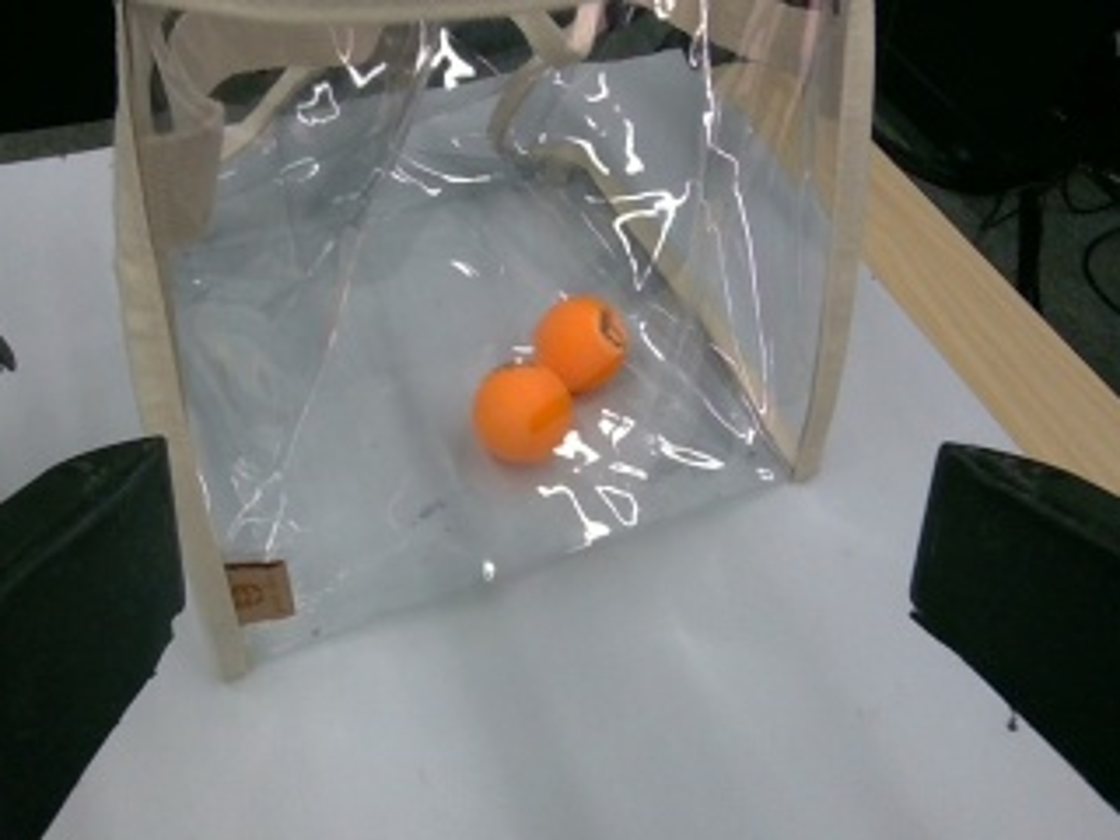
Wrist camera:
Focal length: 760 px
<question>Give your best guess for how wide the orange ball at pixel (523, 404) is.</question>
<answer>roughly 4.0 cm</answer>
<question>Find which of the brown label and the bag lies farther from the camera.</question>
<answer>the bag</answer>
